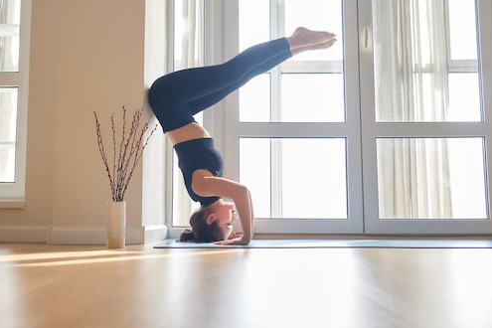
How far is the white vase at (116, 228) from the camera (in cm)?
311.3
